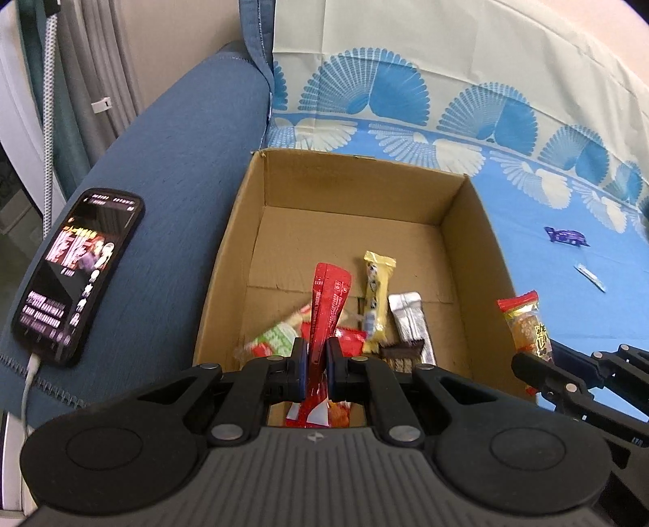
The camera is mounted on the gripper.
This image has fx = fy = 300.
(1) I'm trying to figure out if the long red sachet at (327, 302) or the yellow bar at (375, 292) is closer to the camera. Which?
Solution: The long red sachet.
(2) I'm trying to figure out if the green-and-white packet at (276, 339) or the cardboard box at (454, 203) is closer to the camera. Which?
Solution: The green-and-white packet.
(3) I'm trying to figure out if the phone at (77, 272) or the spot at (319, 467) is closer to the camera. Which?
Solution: The spot at (319, 467).
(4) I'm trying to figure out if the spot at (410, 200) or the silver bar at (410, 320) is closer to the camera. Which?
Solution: The silver bar at (410, 320).
